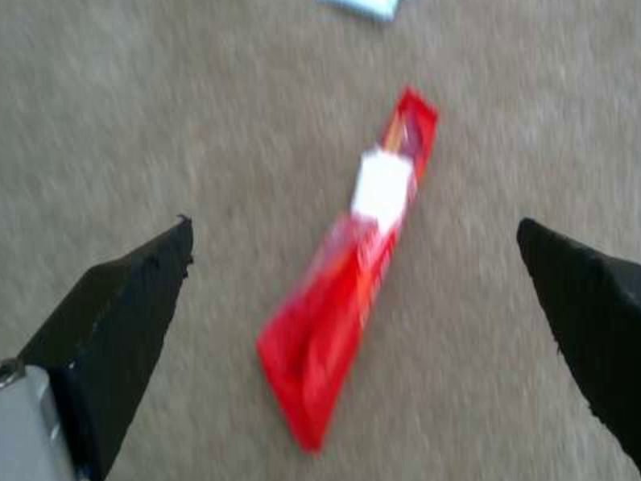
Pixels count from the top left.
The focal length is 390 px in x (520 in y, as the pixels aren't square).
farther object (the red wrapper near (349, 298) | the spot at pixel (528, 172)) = spot at pixel (528, 172)
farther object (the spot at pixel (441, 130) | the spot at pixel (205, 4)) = spot at pixel (205, 4)
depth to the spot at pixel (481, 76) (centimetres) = 34.6
